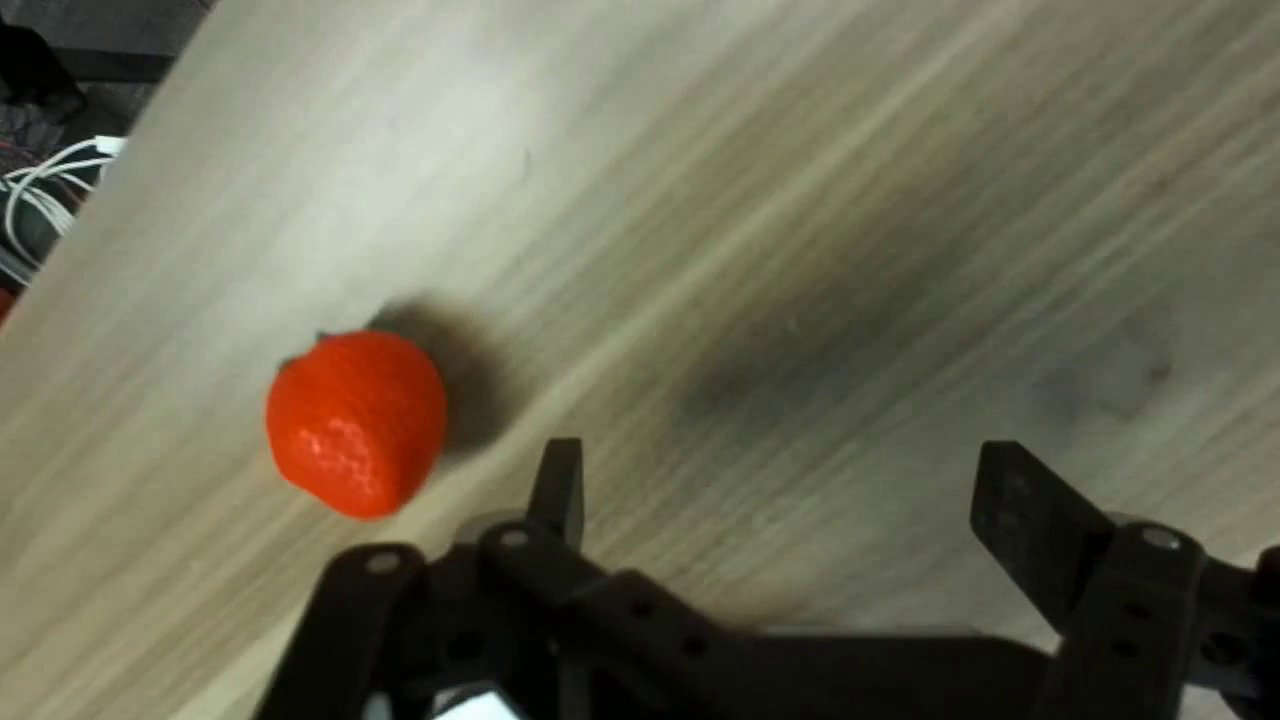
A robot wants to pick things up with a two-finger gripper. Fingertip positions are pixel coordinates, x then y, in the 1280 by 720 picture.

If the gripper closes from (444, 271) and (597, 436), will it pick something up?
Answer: No

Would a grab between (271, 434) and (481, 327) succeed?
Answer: Yes

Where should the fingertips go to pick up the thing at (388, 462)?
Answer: [[290, 311], [471, 484]]

